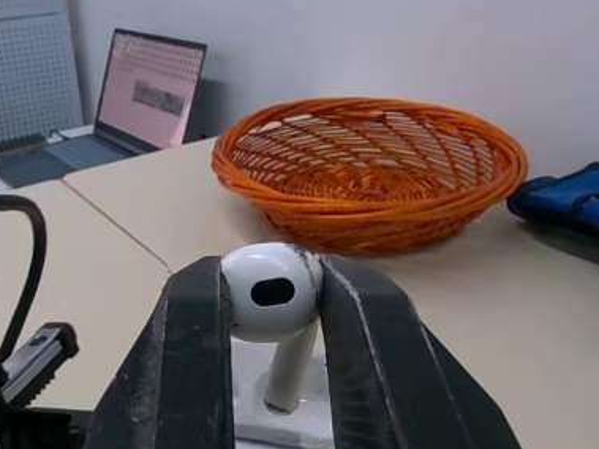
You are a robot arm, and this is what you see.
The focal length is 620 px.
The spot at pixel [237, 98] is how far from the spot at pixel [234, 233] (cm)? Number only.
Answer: 53.1
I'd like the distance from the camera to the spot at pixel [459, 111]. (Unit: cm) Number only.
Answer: 69.1
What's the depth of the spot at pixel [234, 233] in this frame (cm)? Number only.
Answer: 59.6
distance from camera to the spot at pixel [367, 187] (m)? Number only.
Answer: 0.672
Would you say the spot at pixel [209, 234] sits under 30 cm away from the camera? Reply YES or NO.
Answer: NO
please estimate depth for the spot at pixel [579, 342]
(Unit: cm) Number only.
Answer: 47.1
